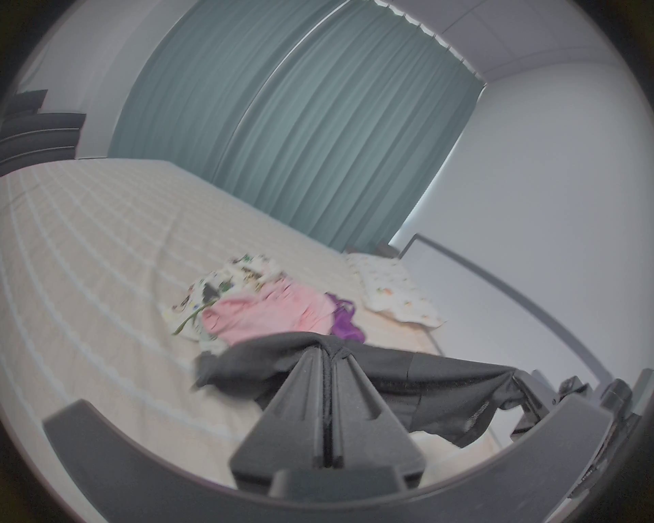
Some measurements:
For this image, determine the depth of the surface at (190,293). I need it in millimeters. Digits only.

295

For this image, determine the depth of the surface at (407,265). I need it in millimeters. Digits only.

1226

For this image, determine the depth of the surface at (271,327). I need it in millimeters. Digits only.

291

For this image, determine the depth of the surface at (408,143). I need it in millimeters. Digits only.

1309

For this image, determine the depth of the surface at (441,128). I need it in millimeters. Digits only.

1238

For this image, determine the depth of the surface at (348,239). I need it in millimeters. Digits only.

1677

